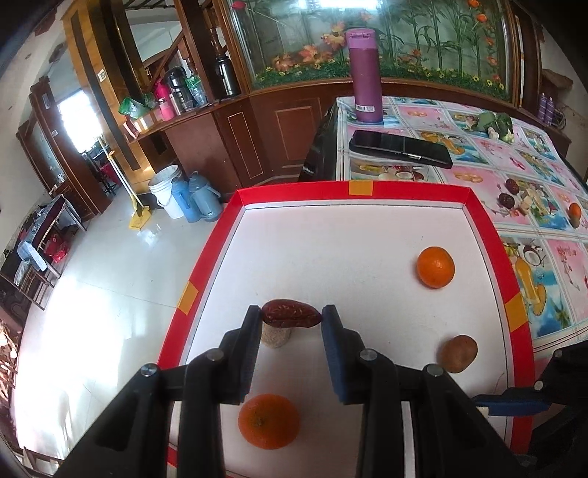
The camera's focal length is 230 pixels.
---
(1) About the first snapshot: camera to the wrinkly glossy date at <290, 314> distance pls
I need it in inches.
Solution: 4.6 inches.
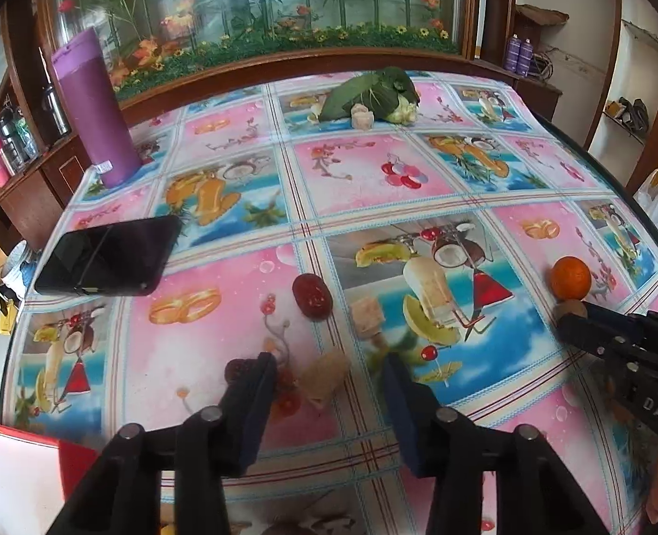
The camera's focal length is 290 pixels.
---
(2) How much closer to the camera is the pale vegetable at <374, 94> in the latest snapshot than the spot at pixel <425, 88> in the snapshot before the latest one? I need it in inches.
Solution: 20.8 inches.
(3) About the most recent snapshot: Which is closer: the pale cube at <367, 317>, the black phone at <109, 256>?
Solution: The pale cube.
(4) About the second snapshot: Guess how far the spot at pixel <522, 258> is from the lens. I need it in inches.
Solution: 7.1 inches.
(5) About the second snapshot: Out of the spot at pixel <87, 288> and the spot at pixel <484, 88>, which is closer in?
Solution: The spot at pixel <87, 288>.
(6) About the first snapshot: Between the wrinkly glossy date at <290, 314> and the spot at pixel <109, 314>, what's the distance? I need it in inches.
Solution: 68.8 inches.
